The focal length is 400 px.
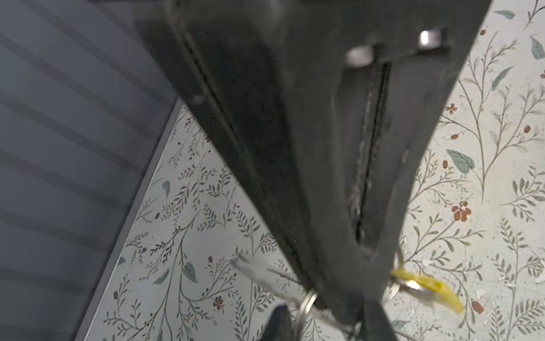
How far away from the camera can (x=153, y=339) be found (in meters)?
0.541

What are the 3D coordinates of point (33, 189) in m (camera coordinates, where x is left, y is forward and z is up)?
(0.302, 0.570, -0.016)

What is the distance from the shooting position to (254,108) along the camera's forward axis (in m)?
0.063

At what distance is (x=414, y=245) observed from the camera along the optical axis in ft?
1.327

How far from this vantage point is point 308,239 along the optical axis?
0.080 metres

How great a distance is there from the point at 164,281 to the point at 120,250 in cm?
11.0

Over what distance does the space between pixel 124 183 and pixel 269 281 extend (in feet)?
1.028

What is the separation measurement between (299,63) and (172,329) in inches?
20.62

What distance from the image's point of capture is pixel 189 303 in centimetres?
53.0

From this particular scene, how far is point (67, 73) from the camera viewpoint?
579mm

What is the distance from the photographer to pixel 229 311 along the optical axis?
1.629 ft

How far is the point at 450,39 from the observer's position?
7.8 centimetres

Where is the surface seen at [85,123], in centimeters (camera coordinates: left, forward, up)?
(26.3, 61.1, 6.8)

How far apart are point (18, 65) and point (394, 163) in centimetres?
57.2

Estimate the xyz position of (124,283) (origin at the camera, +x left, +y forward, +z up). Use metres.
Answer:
(0.193, 0.601, -0.134)

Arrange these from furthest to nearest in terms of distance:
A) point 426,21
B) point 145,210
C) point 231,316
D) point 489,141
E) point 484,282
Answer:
point 145,210
point 231,316
point 489,141
point 484,282
point 426,21

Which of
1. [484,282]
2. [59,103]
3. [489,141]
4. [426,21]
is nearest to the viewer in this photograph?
[426,21]

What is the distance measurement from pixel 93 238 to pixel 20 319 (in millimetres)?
116

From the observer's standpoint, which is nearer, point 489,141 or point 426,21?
point 426,21

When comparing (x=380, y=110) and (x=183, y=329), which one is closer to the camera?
(x=380, y=110)

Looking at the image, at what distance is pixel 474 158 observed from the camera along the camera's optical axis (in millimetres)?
397

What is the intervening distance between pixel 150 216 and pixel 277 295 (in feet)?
0.811

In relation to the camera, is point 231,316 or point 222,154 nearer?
point 222,154
